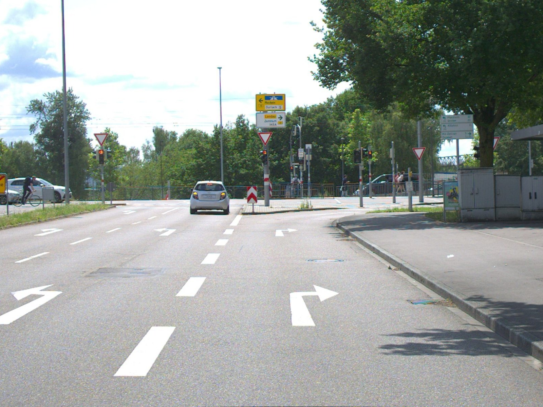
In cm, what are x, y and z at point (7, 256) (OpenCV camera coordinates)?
(-525, 104, 2322)

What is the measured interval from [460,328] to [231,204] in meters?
40.4

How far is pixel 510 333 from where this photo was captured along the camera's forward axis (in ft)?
37.8

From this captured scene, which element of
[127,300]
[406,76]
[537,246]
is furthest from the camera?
[406,76]

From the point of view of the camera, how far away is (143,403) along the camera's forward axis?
797cm

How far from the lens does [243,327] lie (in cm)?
1210

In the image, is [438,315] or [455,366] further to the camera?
[438,315]

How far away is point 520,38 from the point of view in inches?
1348

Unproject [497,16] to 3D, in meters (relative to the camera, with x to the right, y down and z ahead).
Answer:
(6.56, -5.42, 33.72)

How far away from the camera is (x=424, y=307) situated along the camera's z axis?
14.2 m

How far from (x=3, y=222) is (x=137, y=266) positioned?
15978 mm

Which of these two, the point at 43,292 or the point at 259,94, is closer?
the point at 43,292

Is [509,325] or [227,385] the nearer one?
[227,385]

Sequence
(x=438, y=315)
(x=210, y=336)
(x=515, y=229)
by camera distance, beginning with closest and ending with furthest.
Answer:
(x=210, y=336), (x=438, y=315), (x=515, y=229)

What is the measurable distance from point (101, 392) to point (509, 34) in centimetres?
2742

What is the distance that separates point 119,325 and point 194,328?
791mm

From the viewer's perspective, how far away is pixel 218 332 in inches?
464

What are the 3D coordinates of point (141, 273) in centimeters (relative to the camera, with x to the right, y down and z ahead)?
(-213, 113, 1902)

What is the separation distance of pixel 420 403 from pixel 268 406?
105 cm

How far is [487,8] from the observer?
34110 millimetres

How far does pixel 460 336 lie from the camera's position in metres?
11.5

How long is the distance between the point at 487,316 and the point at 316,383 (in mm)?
4468

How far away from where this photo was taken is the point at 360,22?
35952 mm
